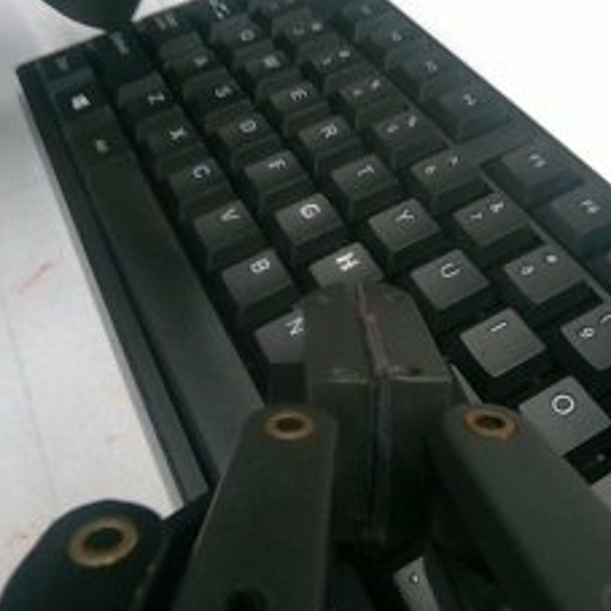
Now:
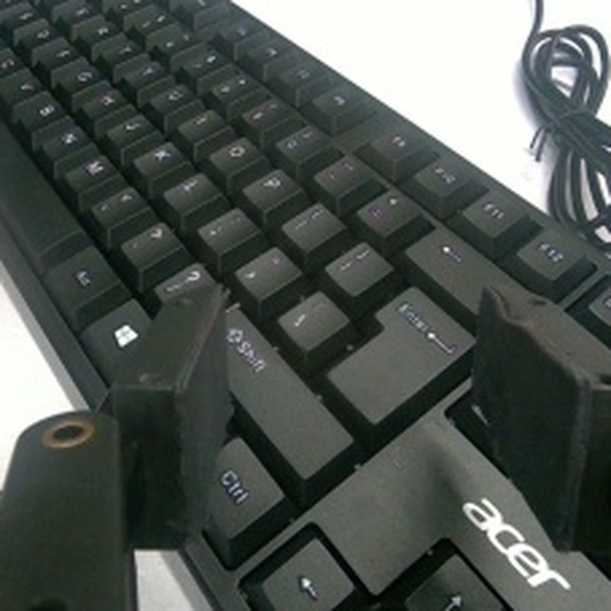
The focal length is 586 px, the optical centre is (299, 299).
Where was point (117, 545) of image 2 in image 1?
on the gripper
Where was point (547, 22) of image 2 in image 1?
out of view
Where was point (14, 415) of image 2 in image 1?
out of view
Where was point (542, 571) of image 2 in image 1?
out of view
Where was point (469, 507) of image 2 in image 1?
out of view
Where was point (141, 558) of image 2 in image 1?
out of view
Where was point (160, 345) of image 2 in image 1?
on the gripper
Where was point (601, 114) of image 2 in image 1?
out of view
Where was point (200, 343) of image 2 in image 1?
on the gripper
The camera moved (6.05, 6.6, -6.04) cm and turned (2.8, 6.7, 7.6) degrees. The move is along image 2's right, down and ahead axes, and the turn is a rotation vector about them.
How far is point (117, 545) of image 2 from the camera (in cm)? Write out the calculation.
Same point in image 1: it moves with the camera, so can't triangulate
Estimated depth ≈ 5.3 cm
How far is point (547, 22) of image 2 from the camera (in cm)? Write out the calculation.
Same point in image 1: out of view, so can't triangulate
Estimated depth ≈ 25.7 cm
